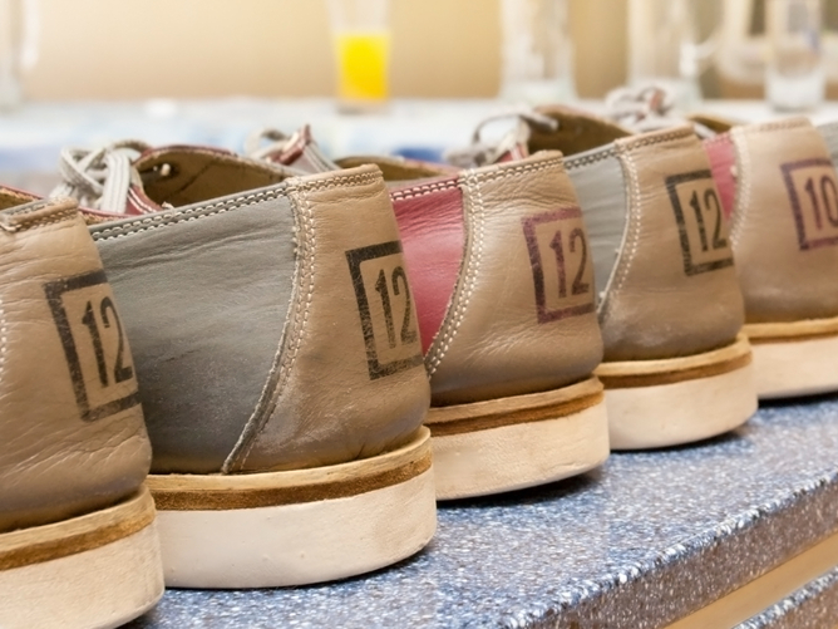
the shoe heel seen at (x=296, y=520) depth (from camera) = 22.8 in
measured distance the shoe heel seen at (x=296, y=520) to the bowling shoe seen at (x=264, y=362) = 1.6 in
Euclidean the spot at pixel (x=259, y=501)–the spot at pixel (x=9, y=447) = 2.6 in
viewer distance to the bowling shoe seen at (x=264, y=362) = 22.9 in
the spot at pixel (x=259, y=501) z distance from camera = 22.8 in
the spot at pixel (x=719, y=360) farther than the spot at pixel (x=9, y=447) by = 4.5 in
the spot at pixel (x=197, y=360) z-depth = 22.9 in
